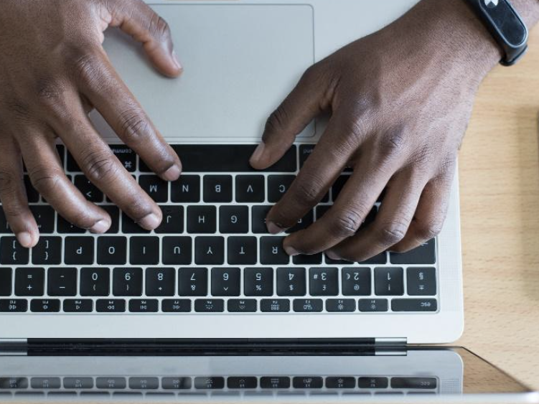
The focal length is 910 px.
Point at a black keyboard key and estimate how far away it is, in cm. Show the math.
Pixel: (229, 159)
Endpoints: (142, 169), (295, 161)
Span in the image = sqrt((295 - 142)**2 + (169 - 161)**2) = 153 px
True span ~ 9.2 cm
Distance = focal length * true span / span in the image = 910 * 9.2 / 153 = 54.7 cm
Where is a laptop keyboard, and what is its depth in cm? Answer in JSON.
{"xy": [181, 246], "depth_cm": 53.8}
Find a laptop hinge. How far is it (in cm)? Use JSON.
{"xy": [194, 348], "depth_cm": 53.4}
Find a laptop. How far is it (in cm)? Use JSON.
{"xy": [199, 250], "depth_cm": 53.8}
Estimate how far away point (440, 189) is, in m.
0.539
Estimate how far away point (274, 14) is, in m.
0.562
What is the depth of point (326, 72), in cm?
54.0
